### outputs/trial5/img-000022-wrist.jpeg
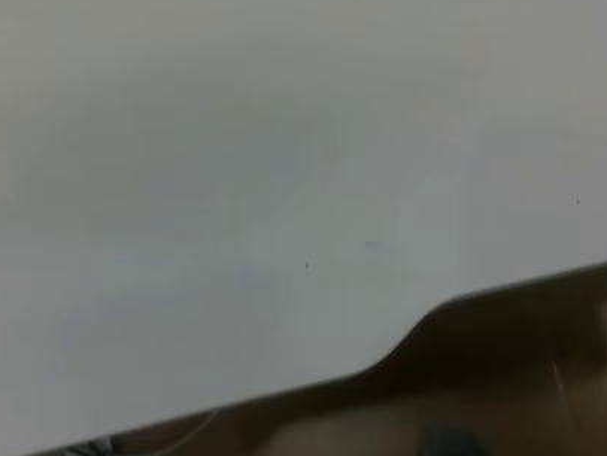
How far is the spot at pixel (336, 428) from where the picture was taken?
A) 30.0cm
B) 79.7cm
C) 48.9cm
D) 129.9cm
D)
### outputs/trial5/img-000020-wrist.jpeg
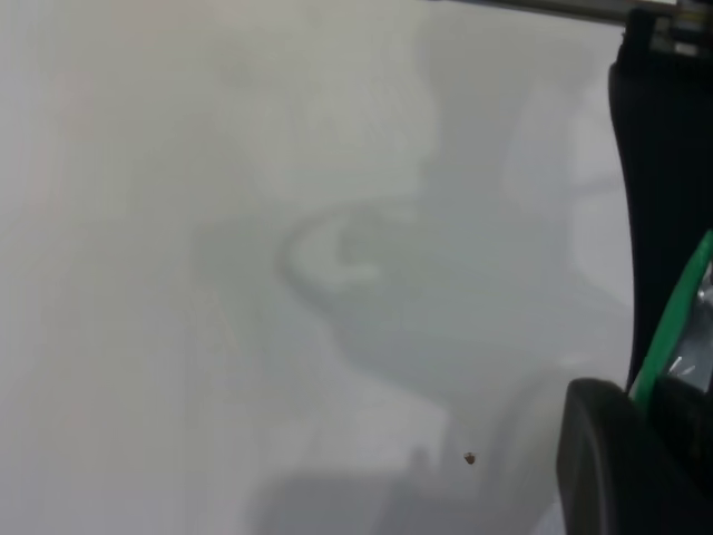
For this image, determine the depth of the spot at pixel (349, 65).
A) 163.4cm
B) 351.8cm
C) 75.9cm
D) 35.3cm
D)
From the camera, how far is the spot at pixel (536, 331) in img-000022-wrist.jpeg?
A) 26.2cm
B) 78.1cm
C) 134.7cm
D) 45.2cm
C)
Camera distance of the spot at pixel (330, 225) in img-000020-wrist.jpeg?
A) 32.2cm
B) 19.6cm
A)
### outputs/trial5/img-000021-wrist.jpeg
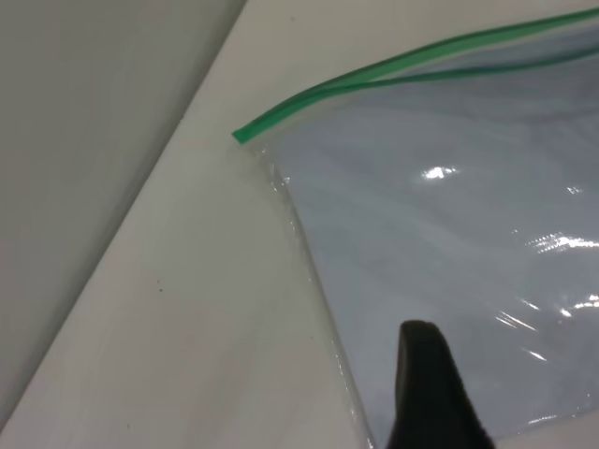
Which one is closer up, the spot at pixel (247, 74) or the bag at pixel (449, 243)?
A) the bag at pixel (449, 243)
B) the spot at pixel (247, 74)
A)
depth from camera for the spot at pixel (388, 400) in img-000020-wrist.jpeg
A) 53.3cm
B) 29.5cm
B)
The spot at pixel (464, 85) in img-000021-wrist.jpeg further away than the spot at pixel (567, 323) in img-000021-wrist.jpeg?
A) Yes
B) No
A)
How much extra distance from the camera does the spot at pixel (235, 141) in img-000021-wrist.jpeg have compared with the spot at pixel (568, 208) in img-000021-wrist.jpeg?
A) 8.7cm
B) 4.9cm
A)
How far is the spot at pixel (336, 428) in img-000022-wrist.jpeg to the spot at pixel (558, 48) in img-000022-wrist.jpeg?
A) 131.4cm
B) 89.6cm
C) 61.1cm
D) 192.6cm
B)
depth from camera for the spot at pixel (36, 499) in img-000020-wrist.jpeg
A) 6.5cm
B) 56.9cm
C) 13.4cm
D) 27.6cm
D)
